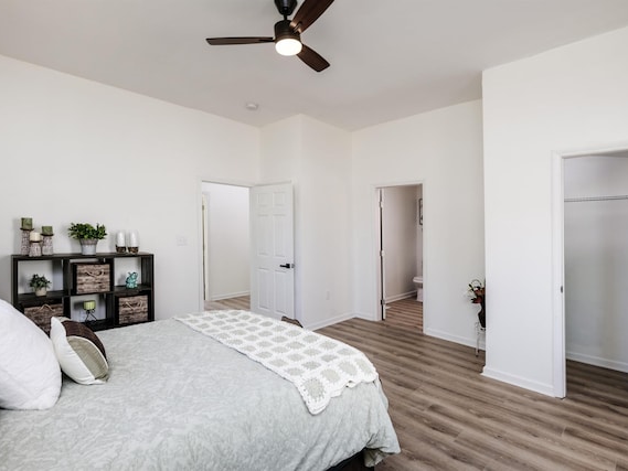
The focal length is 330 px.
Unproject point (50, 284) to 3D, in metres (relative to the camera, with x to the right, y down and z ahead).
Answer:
(-2.47, 0.46, 3.22)

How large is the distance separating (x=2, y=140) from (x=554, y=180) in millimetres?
4799

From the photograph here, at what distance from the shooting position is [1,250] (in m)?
3.03

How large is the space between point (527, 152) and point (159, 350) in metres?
3.25

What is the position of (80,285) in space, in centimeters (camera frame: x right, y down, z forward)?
(-214, 45, 313)

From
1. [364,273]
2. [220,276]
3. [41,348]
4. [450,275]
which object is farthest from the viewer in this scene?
[220,276]

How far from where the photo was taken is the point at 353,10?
2306 mm

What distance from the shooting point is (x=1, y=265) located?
3034 millimetres

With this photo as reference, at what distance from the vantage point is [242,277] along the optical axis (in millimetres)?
6930

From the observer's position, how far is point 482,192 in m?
3.82

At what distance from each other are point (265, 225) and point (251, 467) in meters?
3.73

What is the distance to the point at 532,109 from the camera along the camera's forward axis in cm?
285

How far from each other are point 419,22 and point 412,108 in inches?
71.2

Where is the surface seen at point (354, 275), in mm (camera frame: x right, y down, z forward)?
(650, 623, 5202)

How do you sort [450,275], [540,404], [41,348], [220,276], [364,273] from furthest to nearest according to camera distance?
[220,276]
[364,273]
[450,275]
[540,404]
[41,348]

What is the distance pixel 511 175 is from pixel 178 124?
147 inches

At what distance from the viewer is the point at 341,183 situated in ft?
16.5

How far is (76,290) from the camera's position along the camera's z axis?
3.11 m

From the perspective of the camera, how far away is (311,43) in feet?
8.97

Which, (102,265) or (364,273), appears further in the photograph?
(364,273)

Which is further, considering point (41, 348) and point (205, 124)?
point (205, 124)

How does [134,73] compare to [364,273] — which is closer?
[134,73]

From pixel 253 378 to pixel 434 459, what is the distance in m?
1.32
